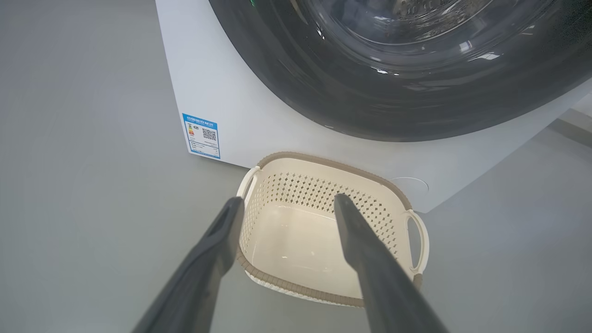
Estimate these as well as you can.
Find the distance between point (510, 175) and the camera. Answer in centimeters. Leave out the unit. 70.8
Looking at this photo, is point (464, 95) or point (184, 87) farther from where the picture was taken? point (184, 87)
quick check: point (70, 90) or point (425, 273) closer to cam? point (425, 273)
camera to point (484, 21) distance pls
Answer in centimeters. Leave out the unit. 24.3
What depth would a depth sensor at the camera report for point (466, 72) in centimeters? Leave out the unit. 26.0
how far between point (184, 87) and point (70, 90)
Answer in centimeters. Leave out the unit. 42.0
